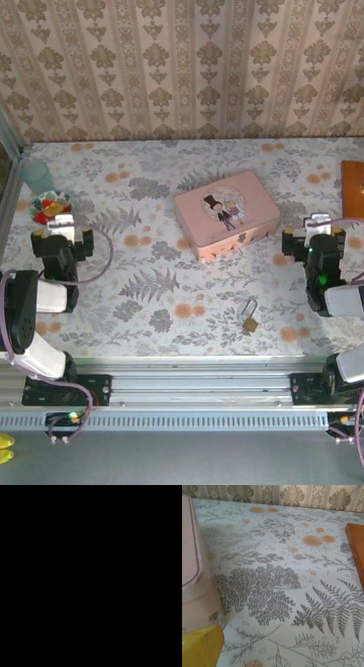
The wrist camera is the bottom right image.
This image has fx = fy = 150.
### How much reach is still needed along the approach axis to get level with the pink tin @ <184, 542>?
Approximately 66 millimetres

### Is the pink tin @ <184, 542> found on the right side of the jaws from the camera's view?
No

